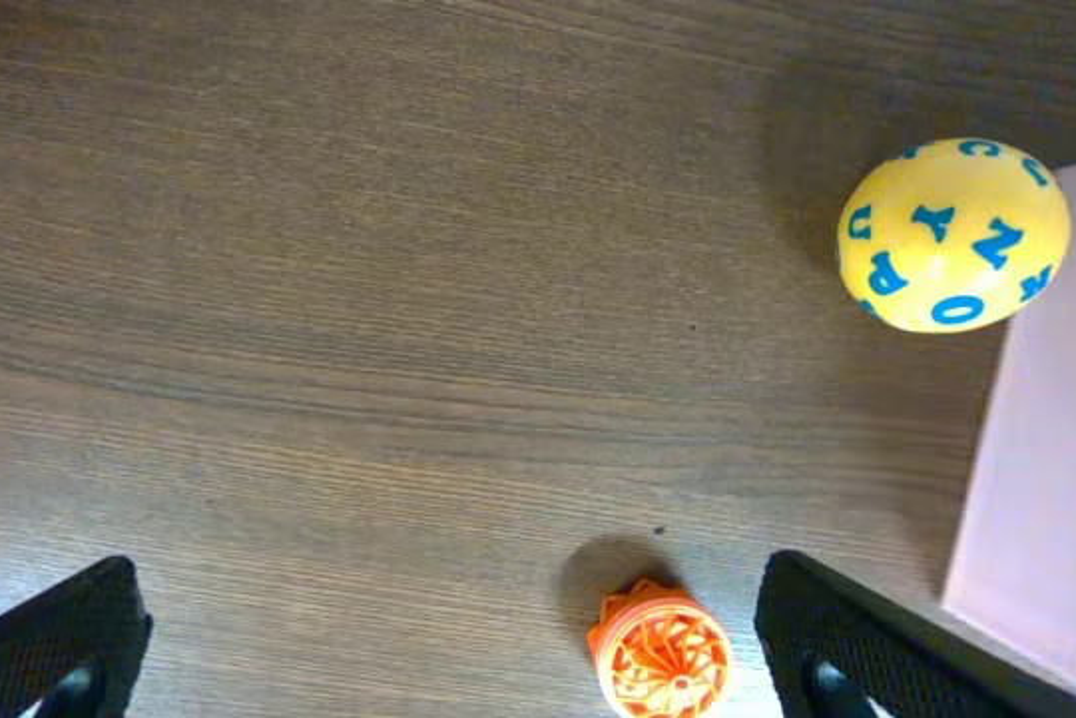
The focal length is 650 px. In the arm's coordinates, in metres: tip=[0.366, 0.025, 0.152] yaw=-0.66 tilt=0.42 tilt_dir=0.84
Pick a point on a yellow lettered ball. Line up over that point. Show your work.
Yellow lettered ball: pixel (955, 228)
Where the gripper would land: (443, 427)
Error right in the image ~ 0.159 m
Error up in the image ~ 0.071 m
Image right, in the arm's axes = (cos(yaw), sin(yaw)) = (cos(-0.66), sin(-0.66)) = (0.790, -0.613)
Image up, in the arm's axes = (-sin(yaw), cos(yaw)) = (0.613, 0.790)
Move = error right * image right + error up * image up = 0.159 * (0.790, -0.613) + 0.071 * (0.613, 0.790) = (0.169, -0.041) m
New position = tip + move = (0.366, 0.025) + (0.169, -0.041) = (0.535, -0.016) m
Length of the move = sqrt(0.169**2 + (-0.041)**2) = 0.174 m
Lined up to begin with (within 0.02 m)? 0.174 >= 0.02, so no
